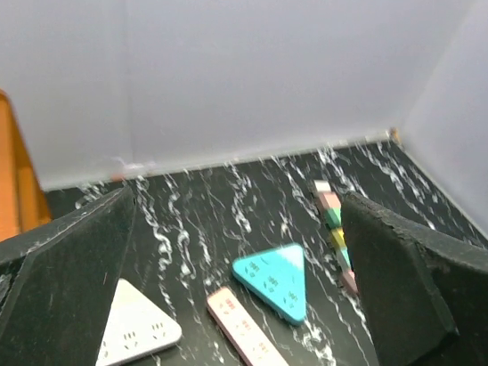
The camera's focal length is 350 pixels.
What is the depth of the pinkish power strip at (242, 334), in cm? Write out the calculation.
Real size ≈ 4.8 cm
Edges: (232, 343), (257, 324)
Apparent size = √((257 − 232)² + (343 − 324)²) = 31 px
Distance from the camera = focal length × real size / apparent size = 350 × 4.8 / 31 = 54.2 cm
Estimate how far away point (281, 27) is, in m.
0.705
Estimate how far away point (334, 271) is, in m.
0.682
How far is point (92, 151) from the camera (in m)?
0.746
